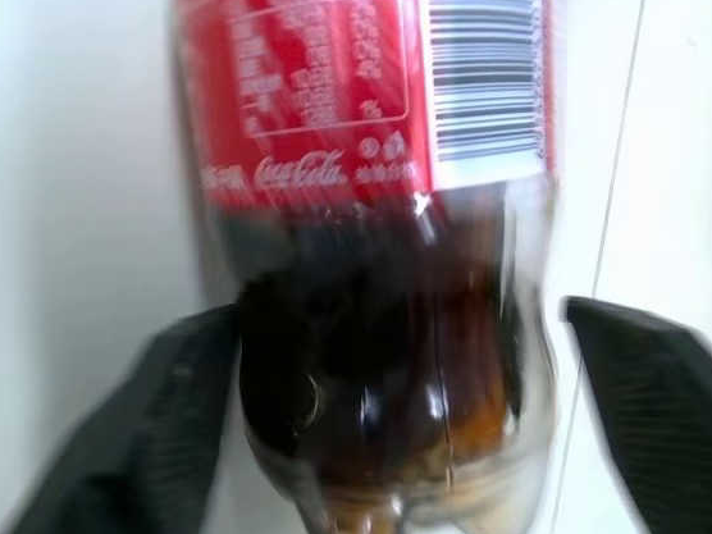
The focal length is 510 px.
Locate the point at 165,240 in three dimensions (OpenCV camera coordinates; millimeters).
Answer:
(-35, -5, 92)

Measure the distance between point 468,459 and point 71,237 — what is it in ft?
0.249

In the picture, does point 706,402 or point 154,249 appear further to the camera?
point 154,249

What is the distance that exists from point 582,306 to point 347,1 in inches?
2.65

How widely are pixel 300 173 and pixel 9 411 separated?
6.0 centimetres

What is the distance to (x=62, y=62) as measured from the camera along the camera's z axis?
7.8 cm

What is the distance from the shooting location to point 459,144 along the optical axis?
0.236 feet

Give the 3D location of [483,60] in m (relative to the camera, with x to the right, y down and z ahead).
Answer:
(0.018, -0.029, 0.071)

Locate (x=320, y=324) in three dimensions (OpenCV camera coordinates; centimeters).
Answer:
(-0.5, 0.9, 7.9)

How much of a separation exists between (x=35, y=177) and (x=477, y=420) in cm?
8.2

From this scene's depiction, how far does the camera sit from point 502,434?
91 millimetres

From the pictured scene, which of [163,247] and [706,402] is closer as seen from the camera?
[706,402]

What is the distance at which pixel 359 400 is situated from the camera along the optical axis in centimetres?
8.4

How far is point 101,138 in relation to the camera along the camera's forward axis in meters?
0.083

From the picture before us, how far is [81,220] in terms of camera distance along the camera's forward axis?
0.273 feet

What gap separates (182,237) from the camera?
9.4cm

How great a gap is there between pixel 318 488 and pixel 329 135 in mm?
59

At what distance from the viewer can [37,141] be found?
7.8 centimetres

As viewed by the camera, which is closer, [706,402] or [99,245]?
[706,402]

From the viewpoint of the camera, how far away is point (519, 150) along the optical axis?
77 mm
